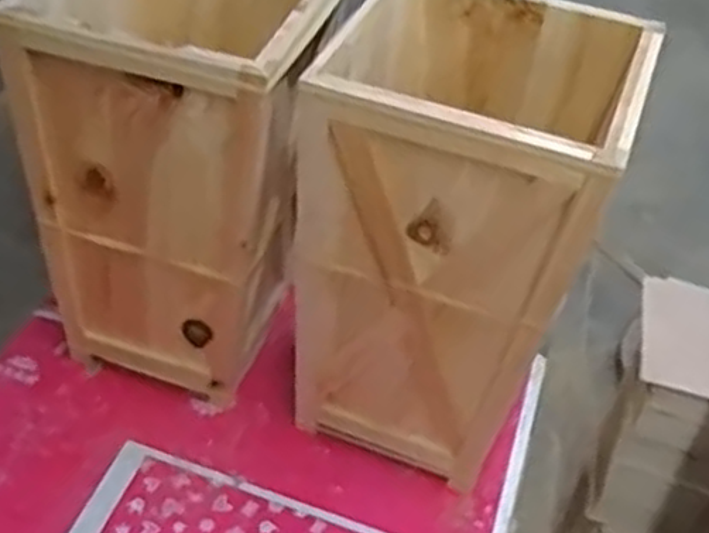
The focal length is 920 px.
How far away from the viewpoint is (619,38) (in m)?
0.881

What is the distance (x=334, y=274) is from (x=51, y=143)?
0.294 m

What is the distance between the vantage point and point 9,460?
0.923 meters

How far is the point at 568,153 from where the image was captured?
2.324 feet

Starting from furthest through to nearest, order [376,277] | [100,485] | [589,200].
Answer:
[100,485] → [376,277] → [589,200]

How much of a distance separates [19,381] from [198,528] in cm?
26.9

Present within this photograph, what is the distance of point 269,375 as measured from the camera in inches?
41.37

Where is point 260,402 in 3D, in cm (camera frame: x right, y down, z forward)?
(-10.5, 15.1, 102.0)

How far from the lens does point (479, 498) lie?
98.3cm

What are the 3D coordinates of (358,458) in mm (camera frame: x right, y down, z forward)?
(2, 209, 1005)

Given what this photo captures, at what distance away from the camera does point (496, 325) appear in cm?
83.6

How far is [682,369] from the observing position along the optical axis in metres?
1.017

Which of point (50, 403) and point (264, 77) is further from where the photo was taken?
point (50, 403)

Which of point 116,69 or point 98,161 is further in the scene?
point 98,161

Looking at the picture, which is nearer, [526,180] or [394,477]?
[526,180]

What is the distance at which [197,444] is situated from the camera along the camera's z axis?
980 mm

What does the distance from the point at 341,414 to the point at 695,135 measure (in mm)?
1917

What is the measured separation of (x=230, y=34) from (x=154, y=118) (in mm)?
177

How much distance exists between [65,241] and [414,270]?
36.7cm

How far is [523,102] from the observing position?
36.81 inches

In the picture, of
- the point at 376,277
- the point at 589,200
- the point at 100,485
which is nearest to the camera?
the point at 589,200

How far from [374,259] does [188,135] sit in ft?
0.652

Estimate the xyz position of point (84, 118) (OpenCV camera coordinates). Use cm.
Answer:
(-24.8, -13.6, 82.9)
